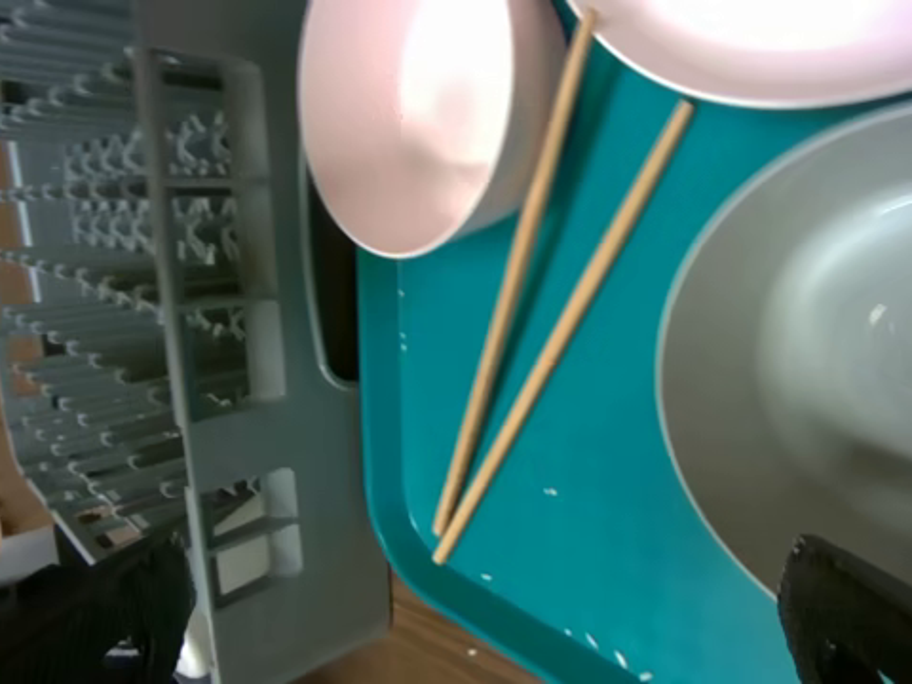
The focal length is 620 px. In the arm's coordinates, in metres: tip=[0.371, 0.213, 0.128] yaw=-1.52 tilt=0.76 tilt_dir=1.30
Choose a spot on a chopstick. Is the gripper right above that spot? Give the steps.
Chopstick: pixel (595, 272)
Going straight down, the gripper lands at: (733, 411)
Error right in the image ≈ -0.061 m
Error up in the image ≈ 0.032 m
Image right, in the arm's axes = (cos(yaw), sin(yaw)) = (cos(-1.52), sin(-1.52)) = (0.051, -0.999)
Image up, in the arm's axes = (-sin(yaw), cos(yaw)) = (0.999, 0.051)
Move = error right × image right + error up × image up = -0.061 × (0.051, -0.999) + 0.032 × (0.999, 0.051) = (0.029, 0.063) m
New position = tip + move = (0.371, 0.213) + (0.029, 0.063) = (0.400, 0.276) m
Distance to move = √(0.029² + 0.063²) = 0.069 m
Lined up (within 0.02 m)? 0.069 ≥ 0.02, so no
